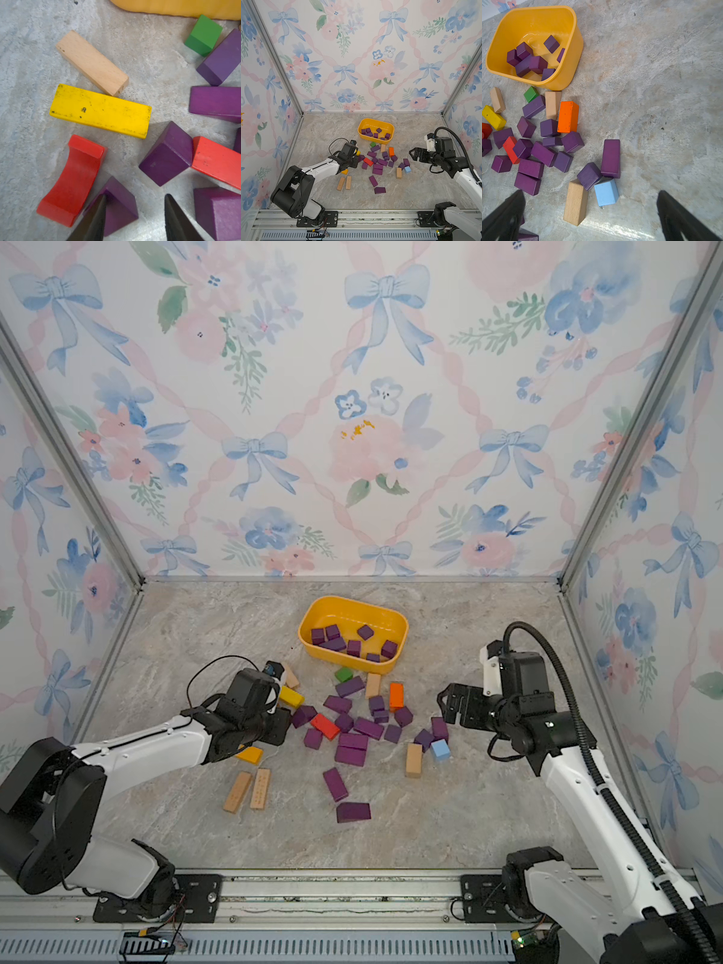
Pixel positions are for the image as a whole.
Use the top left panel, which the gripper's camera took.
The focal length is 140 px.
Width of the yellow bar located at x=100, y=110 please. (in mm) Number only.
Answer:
29
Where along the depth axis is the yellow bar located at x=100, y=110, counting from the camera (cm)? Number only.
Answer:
12.3
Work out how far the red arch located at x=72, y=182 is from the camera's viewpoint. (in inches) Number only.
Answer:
4.5
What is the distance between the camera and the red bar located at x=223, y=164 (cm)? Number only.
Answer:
12.4
